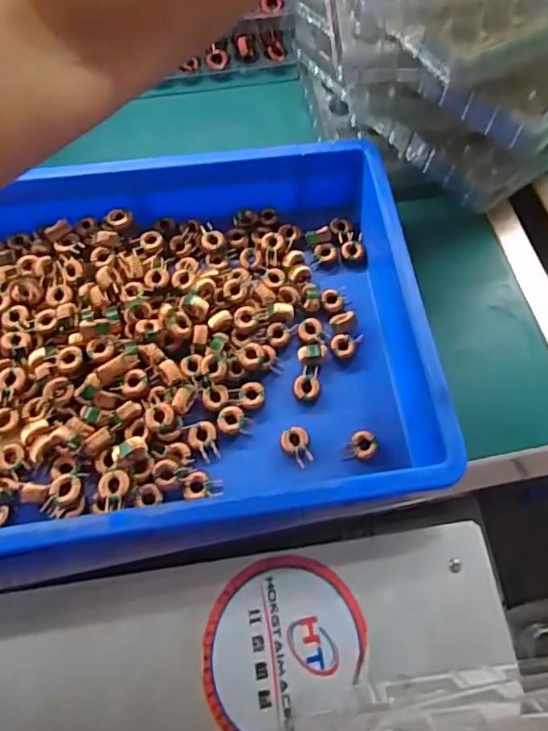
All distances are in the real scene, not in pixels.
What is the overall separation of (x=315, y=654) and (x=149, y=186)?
1.189ft

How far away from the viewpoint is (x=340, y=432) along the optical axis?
1.501 ft

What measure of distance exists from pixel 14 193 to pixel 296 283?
0.252 meters

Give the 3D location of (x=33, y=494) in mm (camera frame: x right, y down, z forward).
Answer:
(-164, 79, 432)

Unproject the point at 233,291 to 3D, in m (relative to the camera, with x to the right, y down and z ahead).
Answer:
(-0.034, -0.068, 0.481)

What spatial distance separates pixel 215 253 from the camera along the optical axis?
1.645ft

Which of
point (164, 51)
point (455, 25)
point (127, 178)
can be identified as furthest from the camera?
point (127, 178)

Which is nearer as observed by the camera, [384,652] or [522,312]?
[384,652]

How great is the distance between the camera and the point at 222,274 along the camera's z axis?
494mm

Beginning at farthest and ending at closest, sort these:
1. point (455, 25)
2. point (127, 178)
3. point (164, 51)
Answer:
point (127, 178), point (455, 25), point (164, 51)

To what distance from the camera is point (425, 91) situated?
1.546ft

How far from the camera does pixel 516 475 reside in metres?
0.450

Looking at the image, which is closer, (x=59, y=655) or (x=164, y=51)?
(x=164, y=51)

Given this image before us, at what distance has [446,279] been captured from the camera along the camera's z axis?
0.520 metres

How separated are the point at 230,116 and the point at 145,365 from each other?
0.313 m

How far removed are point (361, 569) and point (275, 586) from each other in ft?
0.182

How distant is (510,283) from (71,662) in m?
0.426

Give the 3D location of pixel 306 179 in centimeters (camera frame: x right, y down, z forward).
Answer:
(3.0, -17.6, 50.3)

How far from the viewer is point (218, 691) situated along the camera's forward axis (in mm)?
380

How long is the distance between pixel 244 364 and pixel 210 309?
59mm

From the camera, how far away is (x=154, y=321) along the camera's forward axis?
47.0cm

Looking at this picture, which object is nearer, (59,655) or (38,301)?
(59,655)

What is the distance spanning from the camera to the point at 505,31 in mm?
390
